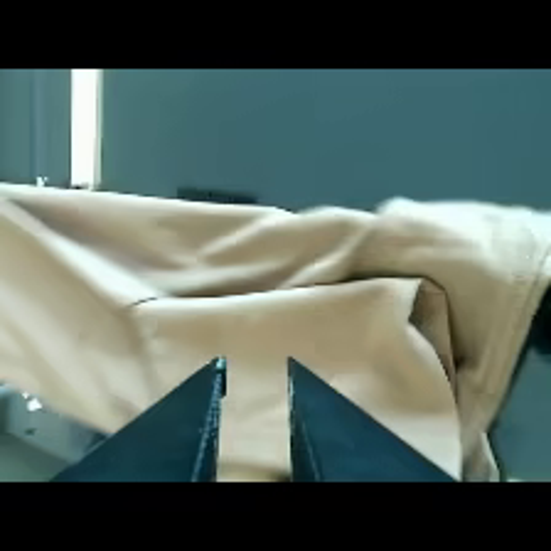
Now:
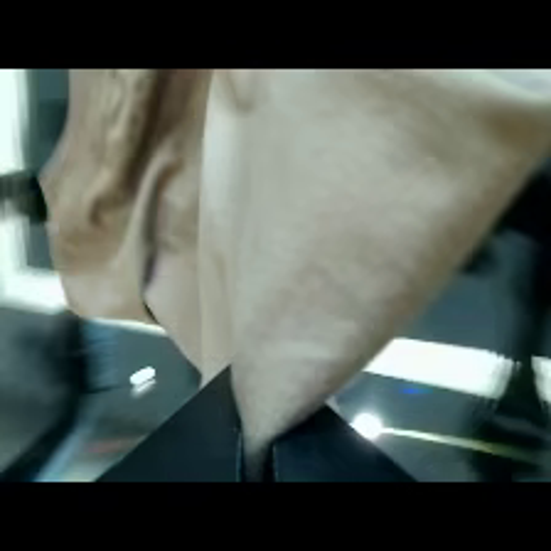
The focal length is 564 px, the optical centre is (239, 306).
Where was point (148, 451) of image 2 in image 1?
on the gripper
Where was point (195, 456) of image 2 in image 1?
on the gripper
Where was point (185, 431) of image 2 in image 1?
on the gripper
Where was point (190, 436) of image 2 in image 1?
on the gripper
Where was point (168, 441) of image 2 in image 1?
on the gripper
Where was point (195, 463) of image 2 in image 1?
on the gripper
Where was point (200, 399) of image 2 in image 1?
on the gripper
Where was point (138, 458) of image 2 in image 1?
on the gripper
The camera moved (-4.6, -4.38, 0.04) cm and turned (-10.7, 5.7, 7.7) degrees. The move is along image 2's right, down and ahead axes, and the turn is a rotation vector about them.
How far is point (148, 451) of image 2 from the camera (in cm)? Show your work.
In image 1: it moves with the camera, so can't triangulate
Estimated depth: about 10.9 cm
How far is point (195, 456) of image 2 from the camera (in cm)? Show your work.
In image 1: it moves with the camera, so can't triangulate
Estimated depth: about 10.6 cm
